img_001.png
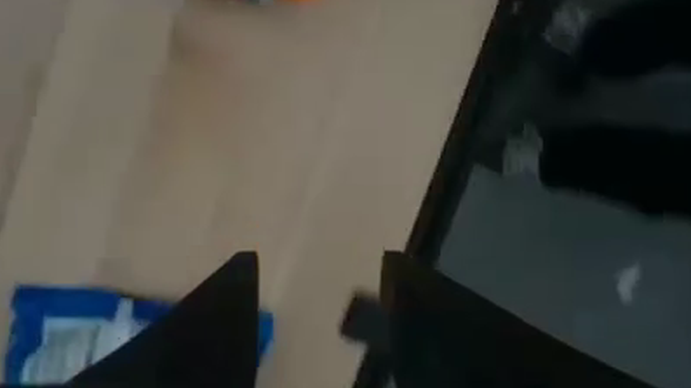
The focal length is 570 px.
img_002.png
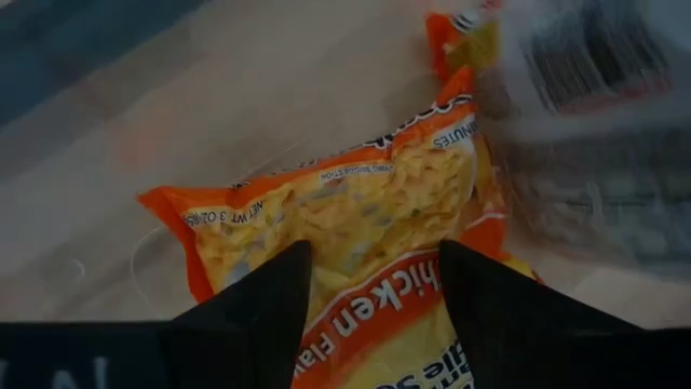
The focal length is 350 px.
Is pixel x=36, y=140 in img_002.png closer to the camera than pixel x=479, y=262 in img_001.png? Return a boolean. True
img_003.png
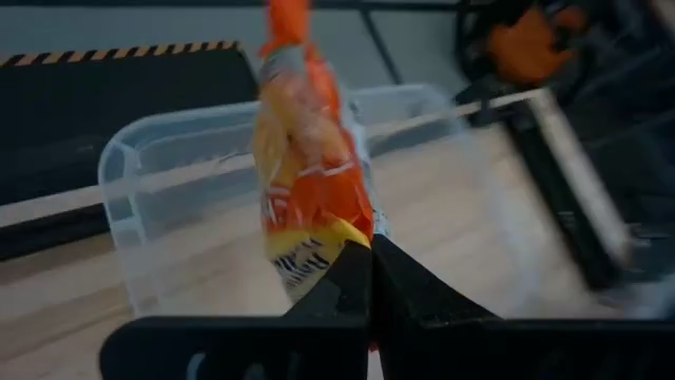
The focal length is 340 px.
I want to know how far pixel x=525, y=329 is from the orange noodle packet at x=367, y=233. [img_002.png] 4.8 centimetres.
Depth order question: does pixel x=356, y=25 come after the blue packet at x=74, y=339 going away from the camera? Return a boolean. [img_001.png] True
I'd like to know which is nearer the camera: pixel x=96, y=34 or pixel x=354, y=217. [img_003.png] Pixel x=354, y=217.
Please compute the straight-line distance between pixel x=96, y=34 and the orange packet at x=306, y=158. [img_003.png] 142.3 centimetres.
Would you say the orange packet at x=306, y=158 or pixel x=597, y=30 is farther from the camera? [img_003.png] Pixel x=597, y=30.
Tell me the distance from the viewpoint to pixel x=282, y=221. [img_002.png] 10.2 centimetres.
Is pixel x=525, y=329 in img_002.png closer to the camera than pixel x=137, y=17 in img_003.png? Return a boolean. True
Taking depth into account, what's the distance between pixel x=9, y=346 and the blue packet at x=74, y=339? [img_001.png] 3.1 centimetres.
